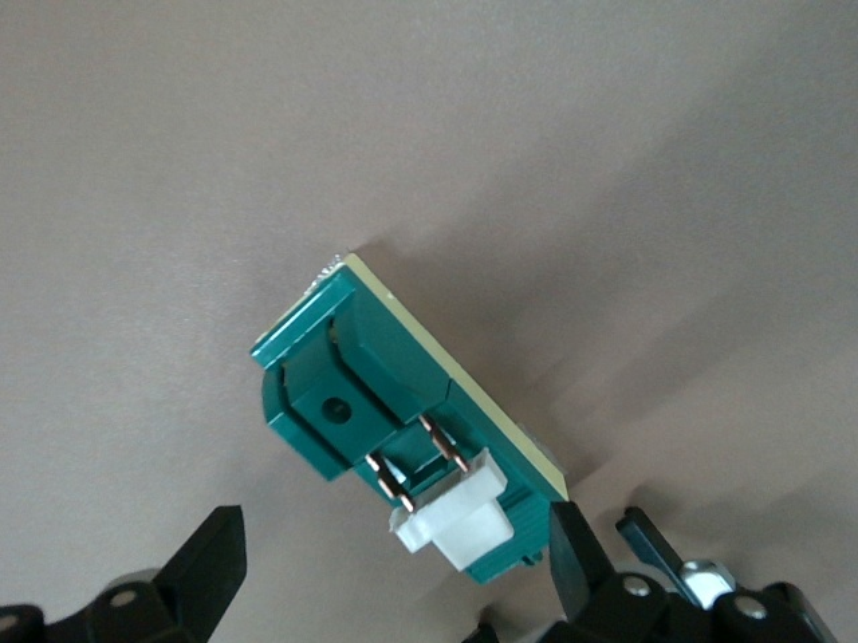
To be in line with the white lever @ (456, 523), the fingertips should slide 2 cm to the right.
